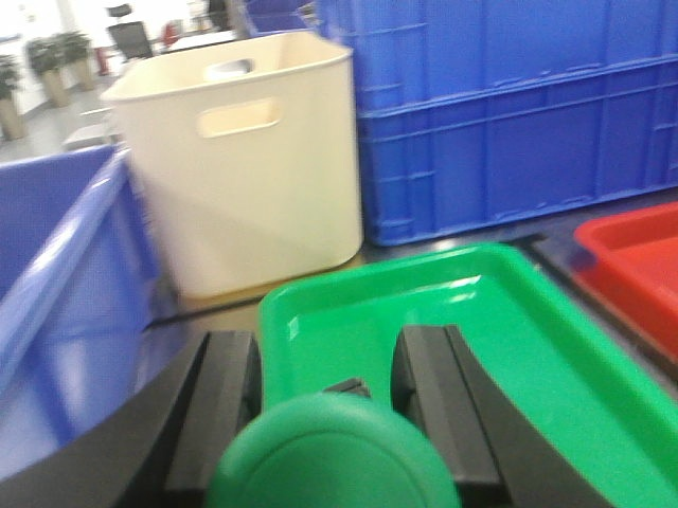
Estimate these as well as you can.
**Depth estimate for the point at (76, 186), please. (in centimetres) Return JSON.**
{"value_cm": 57.2}

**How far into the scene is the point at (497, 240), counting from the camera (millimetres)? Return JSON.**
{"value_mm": 606}

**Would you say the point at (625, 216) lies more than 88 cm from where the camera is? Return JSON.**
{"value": false}

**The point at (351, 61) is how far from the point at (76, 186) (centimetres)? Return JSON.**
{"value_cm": 32.5}

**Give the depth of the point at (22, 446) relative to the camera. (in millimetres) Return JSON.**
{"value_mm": 281}

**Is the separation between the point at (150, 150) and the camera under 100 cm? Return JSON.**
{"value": true}

